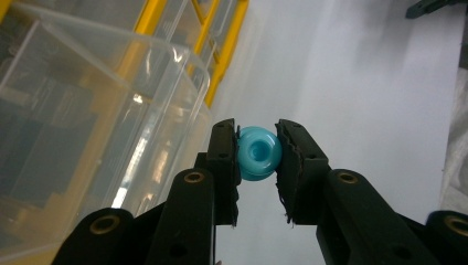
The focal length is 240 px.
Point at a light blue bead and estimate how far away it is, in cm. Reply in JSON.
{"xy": [258, 155], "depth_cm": 9.8}
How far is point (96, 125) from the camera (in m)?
0.165
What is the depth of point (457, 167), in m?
0.335
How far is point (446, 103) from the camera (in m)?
0.352
